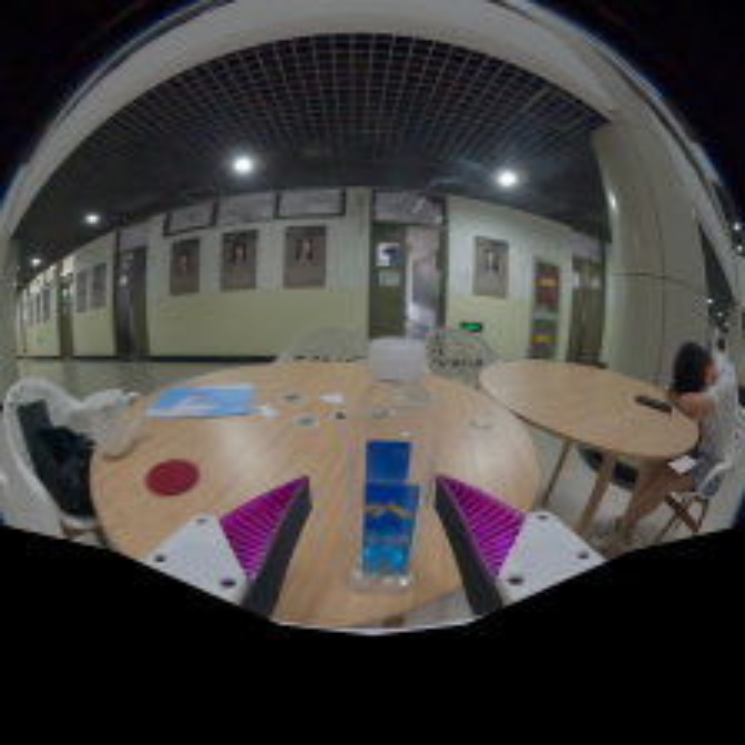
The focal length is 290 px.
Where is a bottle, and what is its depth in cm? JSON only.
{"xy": [394, 447], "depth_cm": 17.0}
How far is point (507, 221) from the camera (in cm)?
372.8
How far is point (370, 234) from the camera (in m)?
3.857
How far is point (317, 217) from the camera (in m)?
3.740
